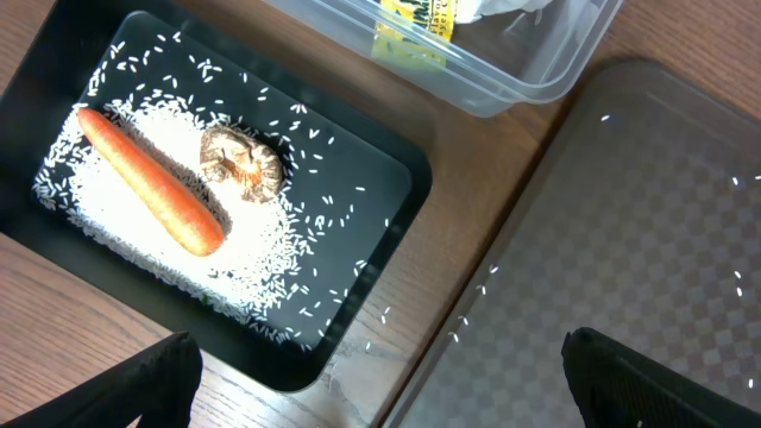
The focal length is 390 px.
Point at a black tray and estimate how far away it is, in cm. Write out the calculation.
Location: (64, 57)
Edge pixels: (124, 301), (264, 60)
Span in pixels = sqrt((264 - 124)^2 + (301 - 60)^2) = 279 px
True span: about 20.2 cm
Depth = focal length * true span / span in pixels = 390 * 20.2 / 279 = 28.2 cm
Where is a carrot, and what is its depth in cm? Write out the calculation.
Location: (183, 215)
Edge pixels: (78, 111), (216, 249)
Span in pixels = sqrt((216 - 78)^2 + (249 - 111)^2) = 195 px
True span: about 13.8 cm
Depth = focal length * true span / span in pixels = 390 * 13.8 / 195 = 27.6 cm
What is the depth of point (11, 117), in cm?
26.0
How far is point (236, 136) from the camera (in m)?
0.268
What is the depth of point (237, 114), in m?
0.288
